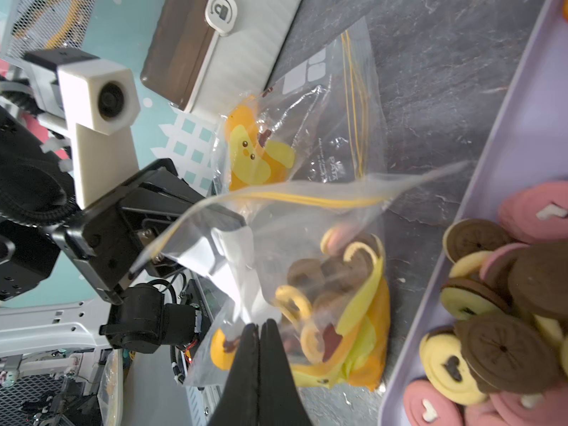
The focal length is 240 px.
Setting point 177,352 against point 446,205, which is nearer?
point 446,205

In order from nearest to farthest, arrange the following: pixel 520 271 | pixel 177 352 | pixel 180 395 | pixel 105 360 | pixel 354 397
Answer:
pixel 520 271, pixel 354 397, pixel 180 395, pixel 177 352, pixel 105 360

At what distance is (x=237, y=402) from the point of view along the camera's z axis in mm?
61

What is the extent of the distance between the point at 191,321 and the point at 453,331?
379 millimetres

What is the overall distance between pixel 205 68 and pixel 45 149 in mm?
318

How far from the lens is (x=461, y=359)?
0.142 m

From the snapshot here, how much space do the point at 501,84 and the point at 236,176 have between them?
0.268 metres

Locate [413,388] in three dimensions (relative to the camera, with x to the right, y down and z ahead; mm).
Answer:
(83, 107, 170)

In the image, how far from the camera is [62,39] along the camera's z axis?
0.341 m

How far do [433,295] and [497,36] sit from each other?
189 mm

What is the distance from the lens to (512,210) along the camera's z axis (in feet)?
0.503

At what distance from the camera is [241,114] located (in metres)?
0.315

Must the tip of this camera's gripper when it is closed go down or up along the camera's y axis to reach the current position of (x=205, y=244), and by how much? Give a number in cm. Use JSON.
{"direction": "up", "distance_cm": 3.2}

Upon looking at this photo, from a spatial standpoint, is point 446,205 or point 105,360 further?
point 105,360

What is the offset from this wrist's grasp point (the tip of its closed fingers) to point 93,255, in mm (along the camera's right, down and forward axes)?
(-106, -24, 38)

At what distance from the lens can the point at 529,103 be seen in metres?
0.172

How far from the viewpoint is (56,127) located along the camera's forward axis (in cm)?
12.5

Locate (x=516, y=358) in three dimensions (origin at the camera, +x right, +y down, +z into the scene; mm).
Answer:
(98, 57, 116)

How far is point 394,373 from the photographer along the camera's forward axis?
0.182 meters

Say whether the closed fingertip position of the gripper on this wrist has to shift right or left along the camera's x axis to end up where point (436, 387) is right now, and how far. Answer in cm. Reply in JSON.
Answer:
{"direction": "right", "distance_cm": 9.5}

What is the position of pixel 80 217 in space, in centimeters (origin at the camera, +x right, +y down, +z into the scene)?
(-12.3, 0.3, 13.1)

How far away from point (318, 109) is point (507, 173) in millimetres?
164

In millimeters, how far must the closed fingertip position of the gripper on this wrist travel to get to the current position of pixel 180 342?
374

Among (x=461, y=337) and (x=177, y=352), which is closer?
(x=461, y=337)

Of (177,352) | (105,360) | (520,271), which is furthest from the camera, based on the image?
(105,360)

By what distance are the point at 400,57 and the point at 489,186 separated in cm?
15.9

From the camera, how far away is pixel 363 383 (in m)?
0.183
